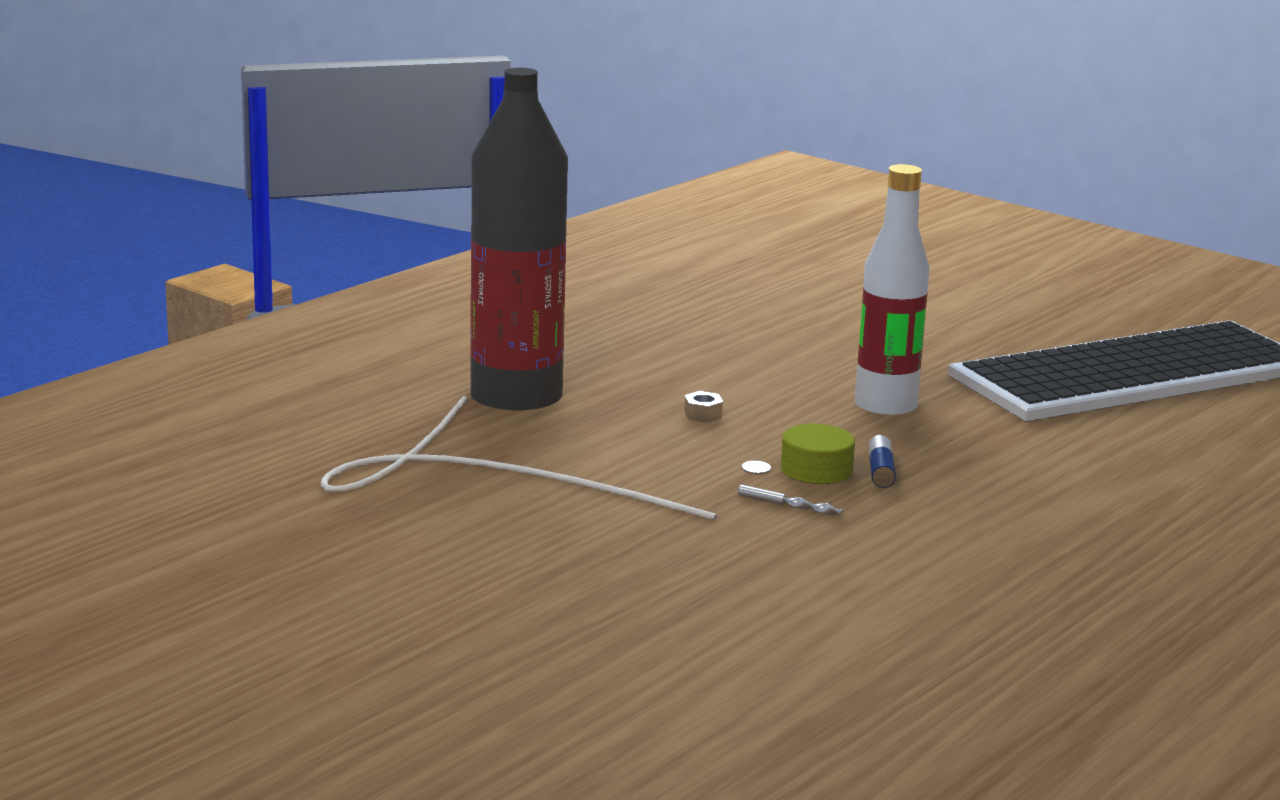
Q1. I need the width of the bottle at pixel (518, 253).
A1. Approximately 0.09 m.

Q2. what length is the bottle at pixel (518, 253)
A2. Approximately 0.32 m.

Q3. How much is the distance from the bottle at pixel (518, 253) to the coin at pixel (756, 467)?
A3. Approximately 0.29 m.

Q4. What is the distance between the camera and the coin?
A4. Approximately 1.90 m.

